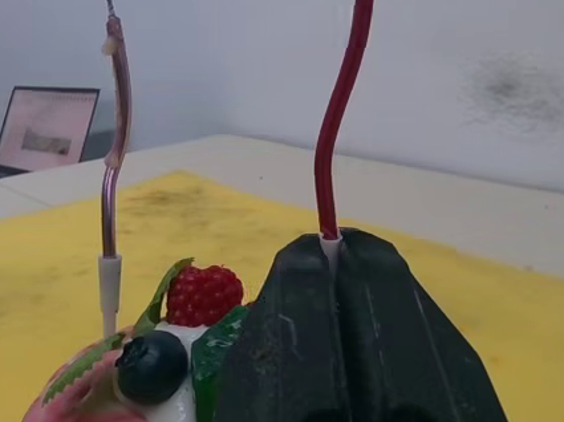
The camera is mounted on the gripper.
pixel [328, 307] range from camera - 7.2 centimeters
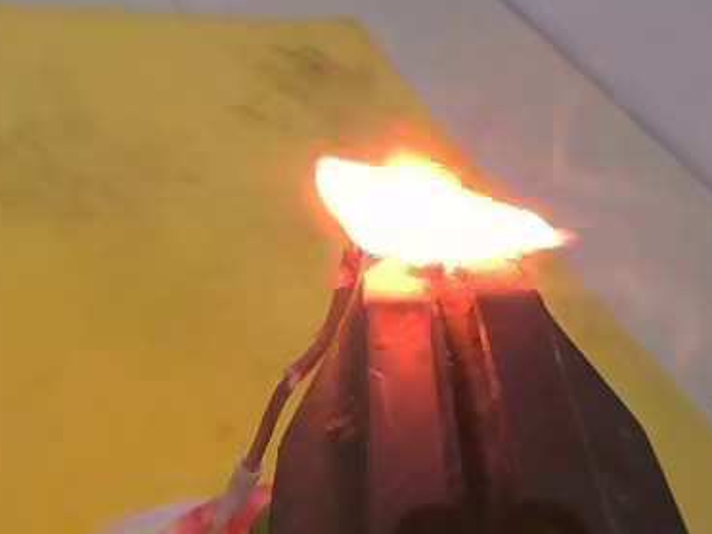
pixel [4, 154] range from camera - 30.6 centimeters
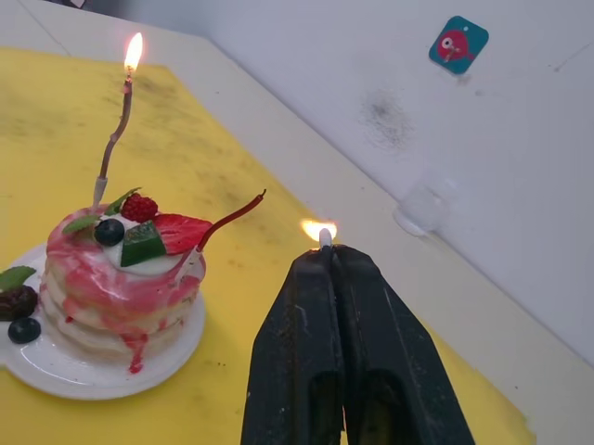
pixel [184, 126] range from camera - 46.6 centimeters
